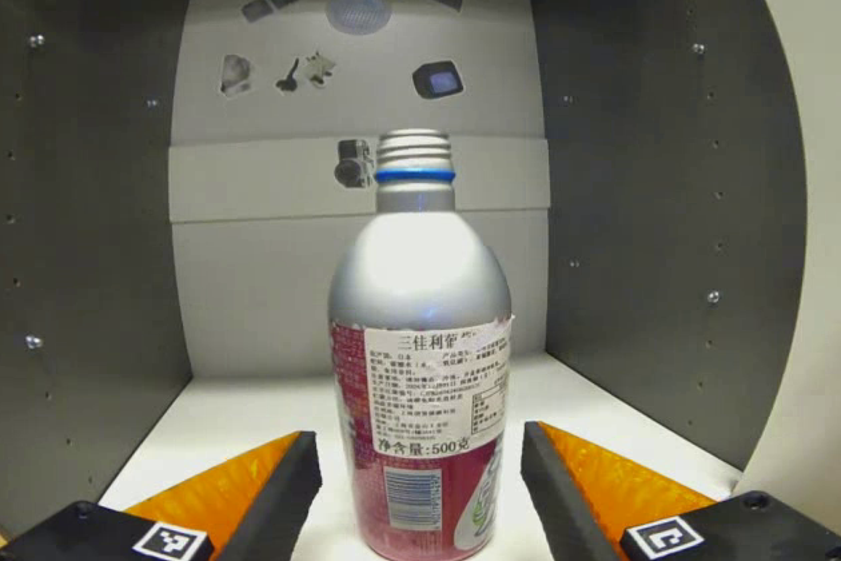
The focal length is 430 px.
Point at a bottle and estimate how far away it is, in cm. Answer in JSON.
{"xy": [422, 310], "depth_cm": 11.8}
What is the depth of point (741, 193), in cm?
17.8
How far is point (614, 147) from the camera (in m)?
0.29
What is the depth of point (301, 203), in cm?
37.3
